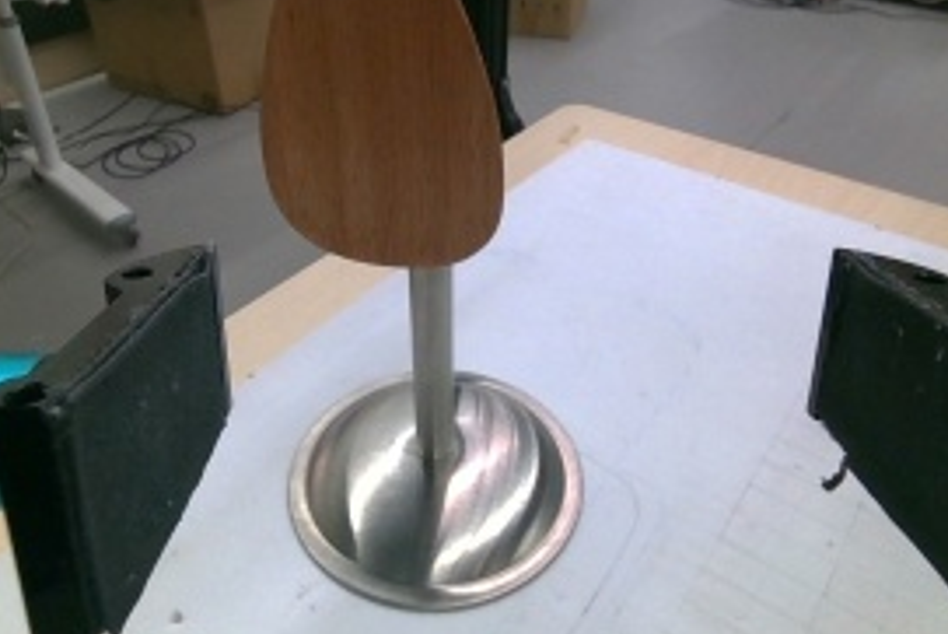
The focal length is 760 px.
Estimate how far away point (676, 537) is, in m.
0.360
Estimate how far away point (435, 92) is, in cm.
19.7
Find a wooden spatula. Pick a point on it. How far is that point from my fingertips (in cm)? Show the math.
Where the fingertips would meet: pixel (509, 302), depth ≈ 11.4 cm
Wooden spatula: pixel (379, 103), depth ≈ 20.1 cm
Forward = object depth - fingertip depth = 20.1 - 11.4 = 8.7 cm
Right of the fingertips ≈ -2.7 cm
Down from the fingertips ≈ -4.7 cm
Distance = sqrt(forward^2 + right^2 + down^2) = sqrt(8.7^2 + (-2.7)^2 + (-4.7)^2) = 10.3 cm
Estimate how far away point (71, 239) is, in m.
1.736
